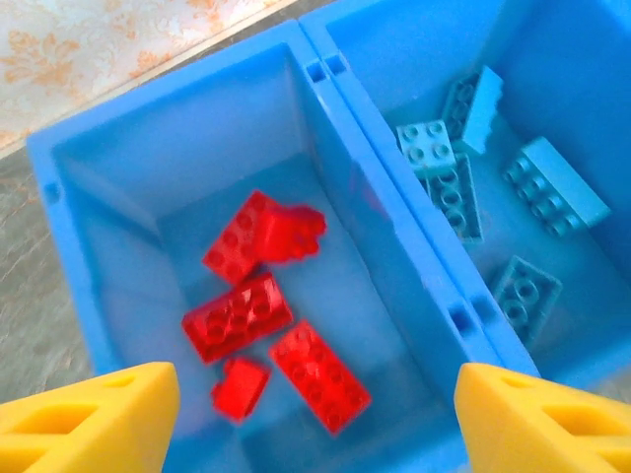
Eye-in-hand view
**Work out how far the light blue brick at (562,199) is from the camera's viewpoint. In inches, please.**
~9.8 in

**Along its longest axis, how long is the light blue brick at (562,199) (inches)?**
~2.4 in

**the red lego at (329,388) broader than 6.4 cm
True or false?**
false

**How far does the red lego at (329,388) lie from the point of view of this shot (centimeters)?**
~23.7 cm

